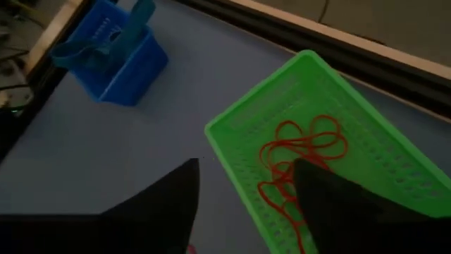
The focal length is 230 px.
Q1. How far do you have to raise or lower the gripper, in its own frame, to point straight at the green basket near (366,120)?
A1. About 0.4 centimeters up.

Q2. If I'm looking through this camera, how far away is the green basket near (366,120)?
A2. Depth: 16.2 centimeters.

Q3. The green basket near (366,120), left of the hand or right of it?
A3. The green basket near (366,120)? right.

